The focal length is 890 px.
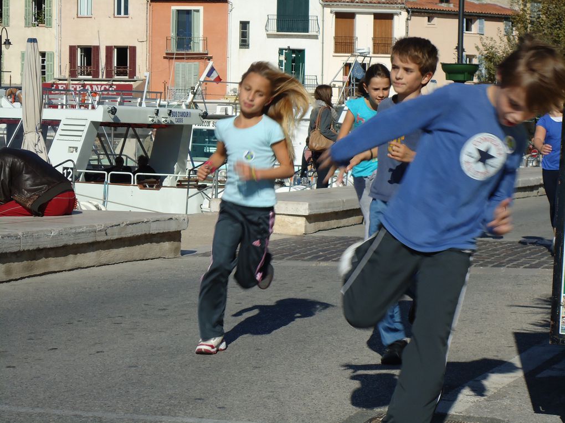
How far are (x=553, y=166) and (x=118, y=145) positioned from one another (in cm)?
1461

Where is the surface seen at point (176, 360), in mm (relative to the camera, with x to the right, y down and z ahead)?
(-630, 893, 5316)

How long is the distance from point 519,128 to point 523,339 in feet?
9.21

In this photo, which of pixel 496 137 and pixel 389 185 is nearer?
pixel 496 137

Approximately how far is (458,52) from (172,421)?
1841 cm

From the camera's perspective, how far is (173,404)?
441cm

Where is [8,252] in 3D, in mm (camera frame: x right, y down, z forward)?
(-2442, 365, 7922)

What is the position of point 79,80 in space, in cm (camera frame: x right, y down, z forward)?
(-1097, -709, 4809)

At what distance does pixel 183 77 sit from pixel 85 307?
163 feet

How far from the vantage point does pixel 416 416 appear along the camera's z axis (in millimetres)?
3402

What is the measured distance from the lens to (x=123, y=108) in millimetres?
21266

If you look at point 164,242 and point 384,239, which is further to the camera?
point 164,242

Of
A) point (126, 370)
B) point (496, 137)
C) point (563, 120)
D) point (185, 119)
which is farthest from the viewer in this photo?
point (185, 119)

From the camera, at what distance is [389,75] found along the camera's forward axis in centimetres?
592

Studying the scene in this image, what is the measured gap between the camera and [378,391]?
4.68 meters

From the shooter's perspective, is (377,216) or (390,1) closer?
(377,216)

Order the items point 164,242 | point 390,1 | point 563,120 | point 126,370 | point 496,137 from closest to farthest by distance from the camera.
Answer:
1. point 496,137
2. point 563,120
3. point 126,370
4. point 164,242
5. point 390,1

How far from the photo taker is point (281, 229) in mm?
12312

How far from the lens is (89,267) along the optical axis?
8.99m

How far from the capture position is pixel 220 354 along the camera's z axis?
5.52m

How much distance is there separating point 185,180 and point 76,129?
9.69 feet

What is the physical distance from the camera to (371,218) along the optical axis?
215 inches

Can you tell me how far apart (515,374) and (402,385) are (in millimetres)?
1858
